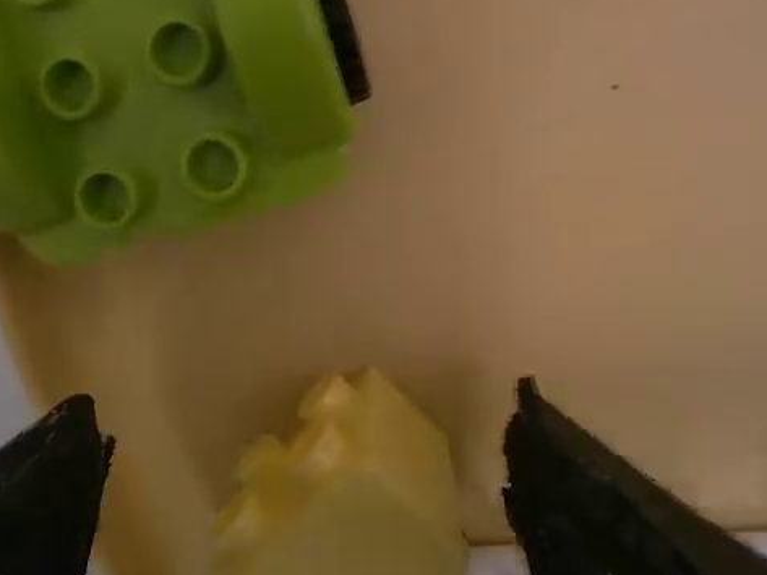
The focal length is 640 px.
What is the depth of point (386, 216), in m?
0.108
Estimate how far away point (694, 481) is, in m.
0.108
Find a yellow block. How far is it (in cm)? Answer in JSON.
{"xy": [362, 496], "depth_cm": 9.1}
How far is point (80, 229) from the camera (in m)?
0.097
